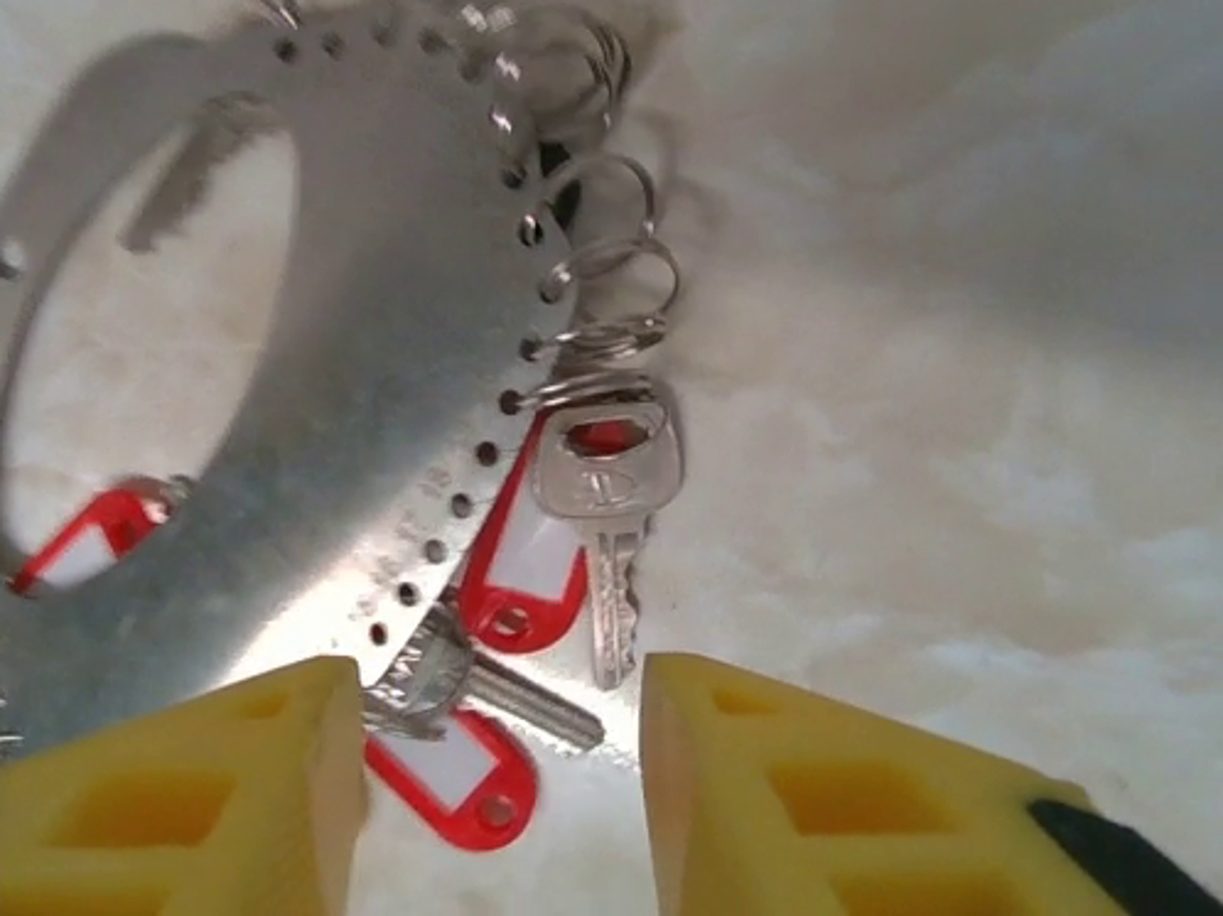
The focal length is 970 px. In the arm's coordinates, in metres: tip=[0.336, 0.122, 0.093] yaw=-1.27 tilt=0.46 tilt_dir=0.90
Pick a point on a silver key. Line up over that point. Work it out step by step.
Silver key: at (607, 462)
Going straight down, the gripper lands at: (622, 505)
Gap right in the image ≈ -0.003 m
Gap up in the image ≈ 0.008 m
Image right, in the arm's axes = (cos(yaw), sin(yaw)) = (cos(-1.27), sin(-1.27)) = (0.296, -0.955)
Image up, in the arm's axes = (-sin(yaw), cos(yaw)) = (0.955, 0.296)
Move = gap right × image right + gap up × image up = -0.003 × (0.296, -0.955) + 0.008 × (0.955, 0.296) = (0.007, 0.005) m
Target = tip + move = (0.336, 0.122) + (0.007, 0.005) = (0.343, 0.127) m
Distance to move = √(0.007² + 0.005²) = 0.009 m
Lined up to begin with (within 0.02 m)? 0.009 < 0.02, so yes
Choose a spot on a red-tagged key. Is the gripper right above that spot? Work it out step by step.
Red-tagged key: at (472, 782)
Going straight down, the gripper lands at: (622, 505)
Gap right in the image ≈ -0.029 m
Gap up in the image ≈ -0.056 m
Image right, in the arm's axes = (cos(yaw), sin(yaw)) = (cos(-1.27), sin(-1.27)) = (0.296, -0.955)
Image up, in the arm's axes = (-sin(yaw), cos(yaw)) = (0.955, 0.296)
Move = gap right × image right + gap up × image up = -0.029 × (0.296, -0.955) + (-0.056) × (0.955, 0.296) = (-0.062, 0.011) m
Target = tip + move = (0.336, 0.122) + (-0.062, 0.011) = (0.274, 0.133) m
Distance to move = √((-0.062)² + 0.011²) = 0.063 m
Lined up (within 0.02 m)? 0.063 ≥ 0.02, so no
